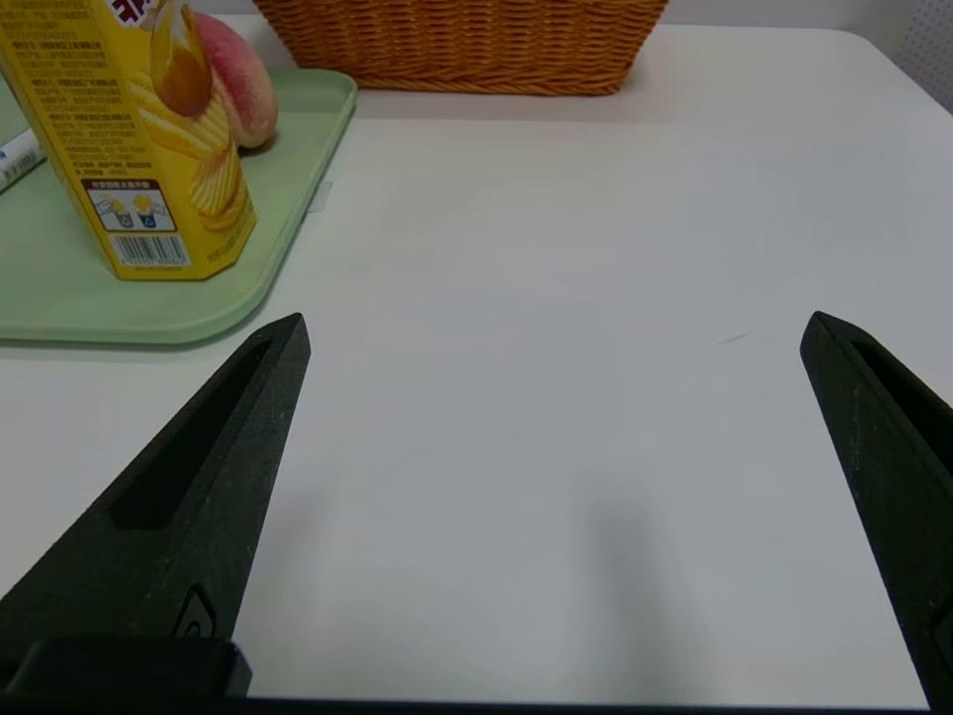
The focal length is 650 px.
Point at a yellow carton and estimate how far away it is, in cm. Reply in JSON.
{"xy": [101, 61], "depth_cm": 21.6}
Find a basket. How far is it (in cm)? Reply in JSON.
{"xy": [433, 46], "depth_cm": 41.8}
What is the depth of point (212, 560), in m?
0.084
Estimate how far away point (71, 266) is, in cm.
29.4
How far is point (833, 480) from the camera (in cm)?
21.7
